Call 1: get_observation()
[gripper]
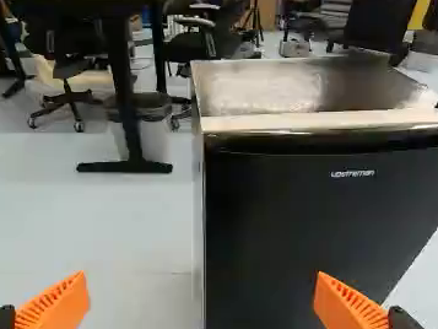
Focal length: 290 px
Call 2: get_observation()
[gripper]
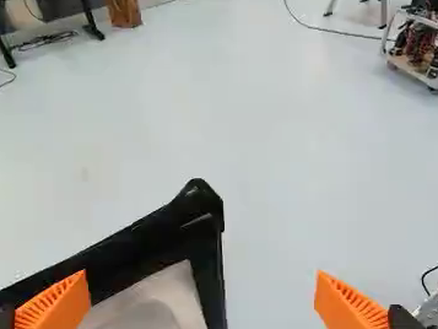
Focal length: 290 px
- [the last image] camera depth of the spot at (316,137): 164.8 centimeters
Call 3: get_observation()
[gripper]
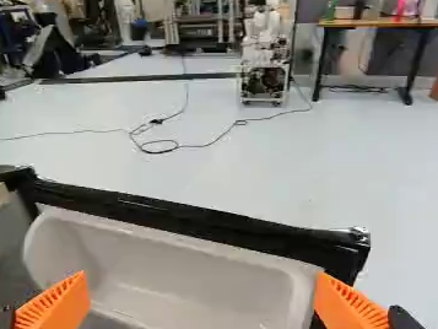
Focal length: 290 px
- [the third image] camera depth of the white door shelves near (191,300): 40.1 centimeters
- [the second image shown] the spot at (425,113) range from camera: 176.6 centimeters
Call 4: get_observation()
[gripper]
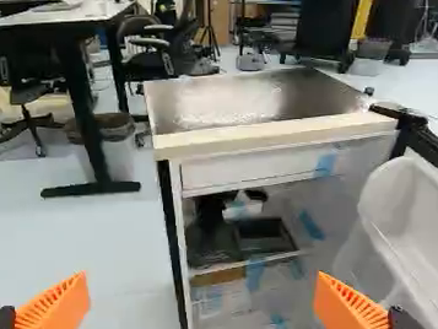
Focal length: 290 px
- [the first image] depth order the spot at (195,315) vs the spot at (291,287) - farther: The spot at (195,315)
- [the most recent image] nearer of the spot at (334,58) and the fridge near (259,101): The fridge near (259,101)
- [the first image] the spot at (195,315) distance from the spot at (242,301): 40.6 centimeters
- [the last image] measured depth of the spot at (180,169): 50.6 centimeters
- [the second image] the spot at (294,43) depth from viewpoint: 269.1 centimeters
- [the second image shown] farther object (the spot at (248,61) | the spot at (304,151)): The spot at (248,61)
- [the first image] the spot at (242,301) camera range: 64.0 centimeters
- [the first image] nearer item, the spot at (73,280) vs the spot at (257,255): The spot at (73,280)
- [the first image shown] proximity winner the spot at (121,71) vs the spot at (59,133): The spot at (121,71)
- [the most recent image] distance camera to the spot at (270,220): 91.8 centimeters
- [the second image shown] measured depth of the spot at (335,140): 162.0 centimeters
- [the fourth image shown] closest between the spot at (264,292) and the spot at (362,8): The spot at (264,292)
